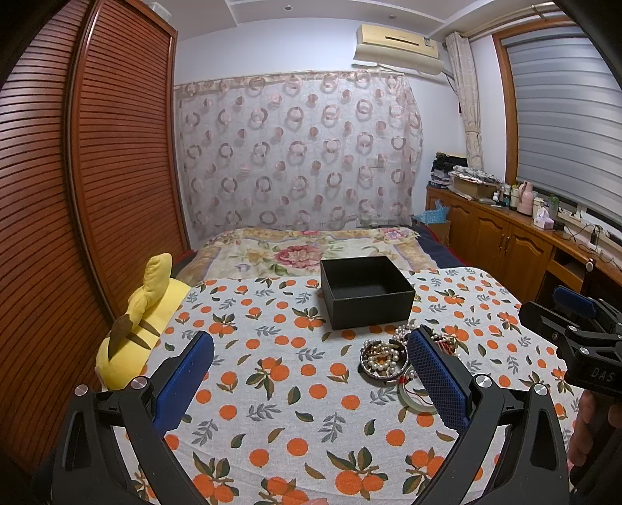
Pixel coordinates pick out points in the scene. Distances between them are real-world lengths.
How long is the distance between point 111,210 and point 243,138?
5.186ft

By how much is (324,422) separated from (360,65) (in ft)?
8.330

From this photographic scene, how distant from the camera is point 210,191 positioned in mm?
2065

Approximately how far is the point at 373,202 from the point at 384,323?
80.36 inches

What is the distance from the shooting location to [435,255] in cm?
121.3

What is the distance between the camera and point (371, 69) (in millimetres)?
1642

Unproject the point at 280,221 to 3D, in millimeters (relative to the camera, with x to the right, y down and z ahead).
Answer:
(-289, -409, 2255)

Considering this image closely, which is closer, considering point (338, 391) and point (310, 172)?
point (338, 391)

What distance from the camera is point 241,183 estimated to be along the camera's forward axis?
2.064 m

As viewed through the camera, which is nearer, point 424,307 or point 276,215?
point 424,307

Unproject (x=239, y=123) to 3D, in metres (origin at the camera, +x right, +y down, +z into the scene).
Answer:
(-0.643, -1.272, 1.817)

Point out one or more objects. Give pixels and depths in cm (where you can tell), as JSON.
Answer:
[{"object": "yellow plush toy", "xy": [132, 334], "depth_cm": 42.7}, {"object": "wardrobe", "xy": [78, 175]}]

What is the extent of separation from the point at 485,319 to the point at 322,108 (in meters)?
2.119

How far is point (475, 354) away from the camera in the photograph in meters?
0.274

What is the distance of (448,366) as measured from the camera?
74mm

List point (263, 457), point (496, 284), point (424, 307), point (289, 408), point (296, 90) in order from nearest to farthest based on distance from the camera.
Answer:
point (263, 457), point (289, 408), point (424, 307), point (496, 284), point (296, 90)

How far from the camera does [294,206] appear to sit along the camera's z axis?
220.1 cm

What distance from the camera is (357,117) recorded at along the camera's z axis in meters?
1.858
